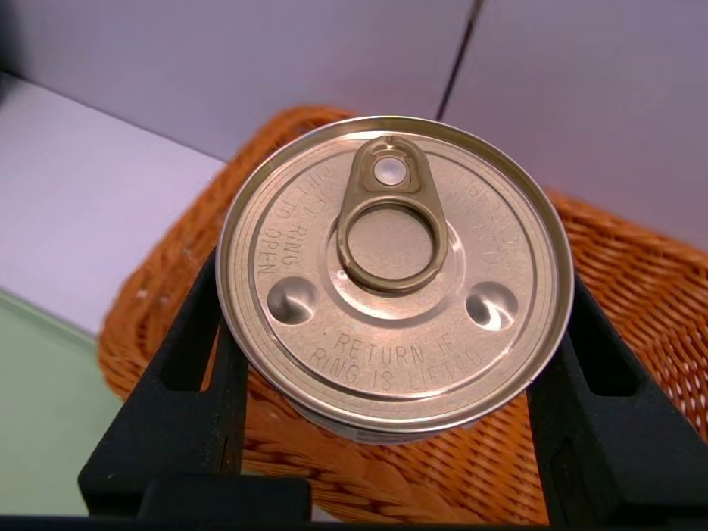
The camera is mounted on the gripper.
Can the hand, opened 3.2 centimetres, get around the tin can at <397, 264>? nope
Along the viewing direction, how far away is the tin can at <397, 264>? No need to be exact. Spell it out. nine centimetres
